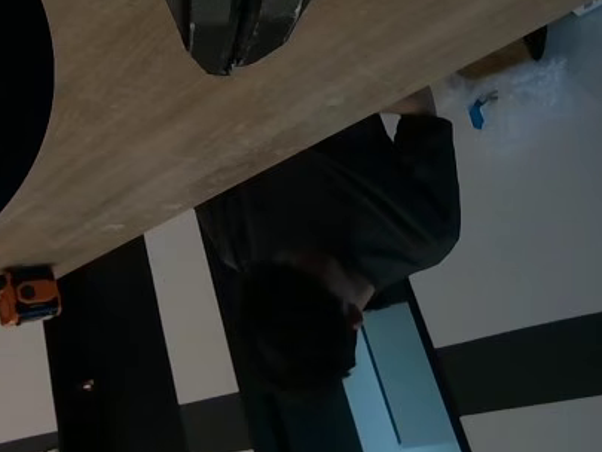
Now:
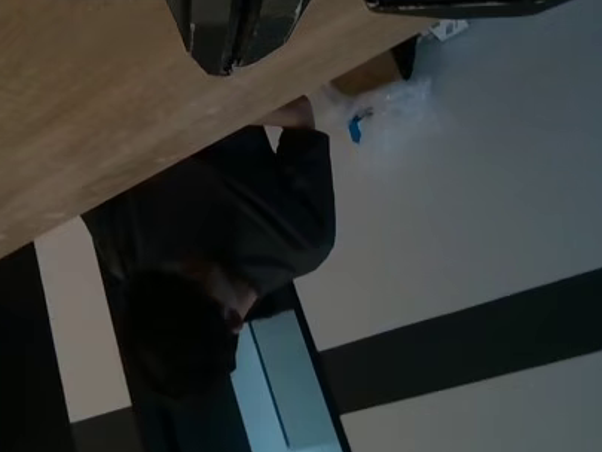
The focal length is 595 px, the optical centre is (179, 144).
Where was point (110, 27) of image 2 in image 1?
hidden
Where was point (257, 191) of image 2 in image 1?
[376, 182]
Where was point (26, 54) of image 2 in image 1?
[154, 51]
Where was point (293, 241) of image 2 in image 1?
[414, 234]
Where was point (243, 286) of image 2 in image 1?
[360, 279]
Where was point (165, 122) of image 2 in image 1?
[286, 114]
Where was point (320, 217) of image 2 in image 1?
[444, 210]
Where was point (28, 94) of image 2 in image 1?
[154, 90]
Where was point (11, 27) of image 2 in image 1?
[141, 26]
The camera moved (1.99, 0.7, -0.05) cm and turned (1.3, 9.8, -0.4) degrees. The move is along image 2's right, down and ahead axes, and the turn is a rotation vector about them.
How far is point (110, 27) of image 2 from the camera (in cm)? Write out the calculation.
Match in image 1: hidden, so can't triangulate
Depth by eye ≈ 44.2 cm
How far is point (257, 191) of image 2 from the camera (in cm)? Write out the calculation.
Match in image 1: (376, 182)
Lens distortion: small
With the camera's turn undone = (376, 182) rotated by (-1.3, -9.8, 0.4) degrees = (268, 195)
Parallax in x = 268 - 257 = 11 px
Pixels from centre = 268 - 179 = 89 px
Depth = (focal length * move right - pixels from centre * move ahead) / parallax = (595 * 1.99 - 89 * (-0.05)) / 11 = (1184.05 - (-4.45)) / 11 = 1188.5 / 11 = 108.0 cm
